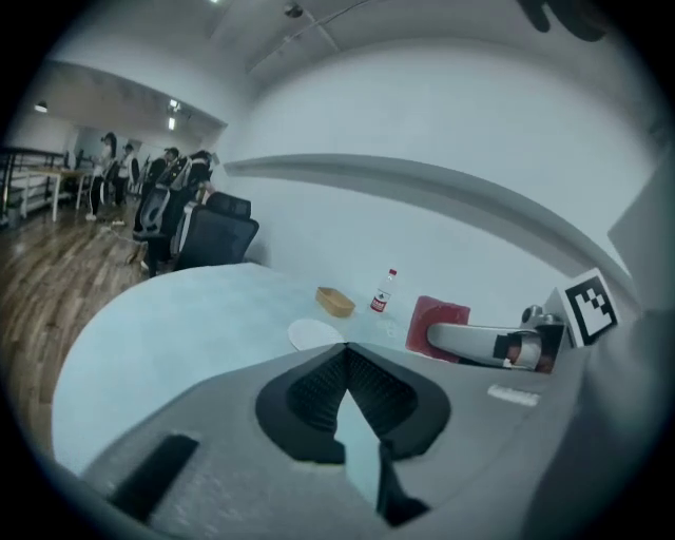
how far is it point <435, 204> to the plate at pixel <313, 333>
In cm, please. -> About 83.3 cm.
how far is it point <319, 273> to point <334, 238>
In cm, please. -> About 25.9 cm.
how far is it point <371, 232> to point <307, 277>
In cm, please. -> About 54.7 cm.
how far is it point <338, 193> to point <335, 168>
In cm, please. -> About 21.3 cm.
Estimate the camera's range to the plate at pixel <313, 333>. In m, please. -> About 0.423 m.
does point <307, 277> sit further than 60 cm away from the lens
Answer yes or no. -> Yes.
